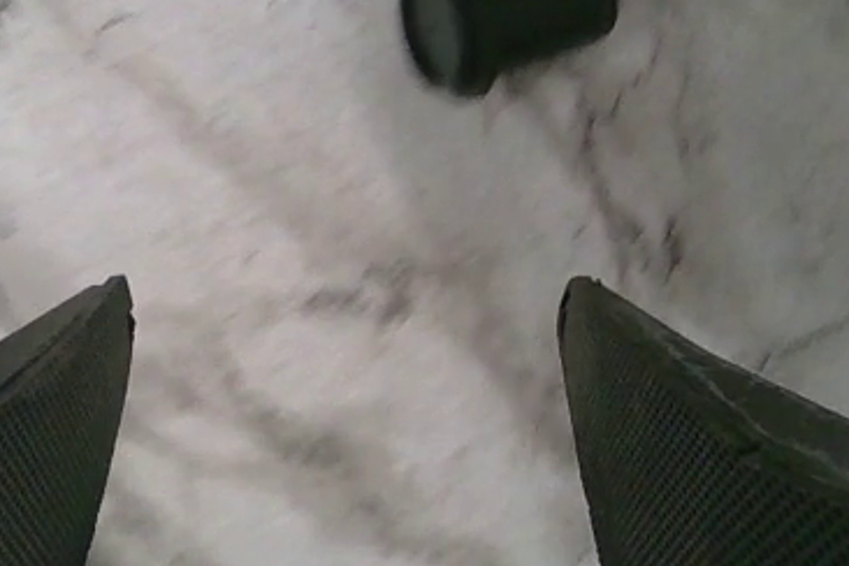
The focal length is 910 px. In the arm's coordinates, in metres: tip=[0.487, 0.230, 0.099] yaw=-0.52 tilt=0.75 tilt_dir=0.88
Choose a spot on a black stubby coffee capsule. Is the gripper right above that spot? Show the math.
Black stubby coffee capsule: pixel (485, 12)
Where the gripper would land: (288, 231)
Offset right in the image ≈ 0.039 m
Offset up in the image ≈ 0.051 m
Image right, in the arm's axes = (cos(yaw), sin(yaw)) = (cos(-0.52), sin(-0.52)) = (0.868, -0.497)
Image up, in the arm's axes = (-sin(yaw), cos(yaw)) = (0.497, 0.868)
Move = offset right · image right + offset up · image up = 0.039 · (0.868, -0.497) + 0.051 · (0.497, 0.868) = (0.059, 0.025) m
New position = tip + move = (0.487, 0.230) + (0.059, 0.025) = (0.546, 0.255) m
Distance to move = √(0.059² + 0.025²) = 0.064 m
Lined up (within 0.02 m)? 0.064 ≥ 0.02, so no
